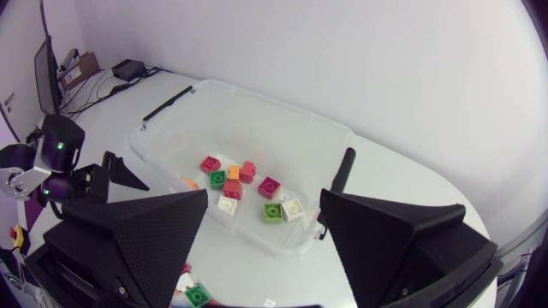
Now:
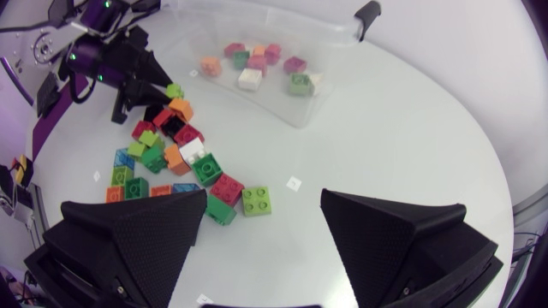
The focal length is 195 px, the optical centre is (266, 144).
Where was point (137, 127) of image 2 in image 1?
hidden
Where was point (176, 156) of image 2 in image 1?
hidden
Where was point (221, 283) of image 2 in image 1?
out of view
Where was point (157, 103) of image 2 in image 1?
hidden
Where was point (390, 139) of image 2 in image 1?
hidden
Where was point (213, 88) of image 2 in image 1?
hidden
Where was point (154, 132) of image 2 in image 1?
hidden
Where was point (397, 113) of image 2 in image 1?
hidden
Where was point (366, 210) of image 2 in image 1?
on the gripper
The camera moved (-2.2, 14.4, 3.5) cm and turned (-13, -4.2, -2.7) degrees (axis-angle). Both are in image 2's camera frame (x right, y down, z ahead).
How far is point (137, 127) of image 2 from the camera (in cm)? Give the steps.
In image 1: hidden, so can't triangulate
Depth by eye ≈ 27.5 cm
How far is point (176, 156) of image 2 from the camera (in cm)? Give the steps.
In image 1: hidden, so can't triangulate
Depth by eye ≈ 23.7 cm
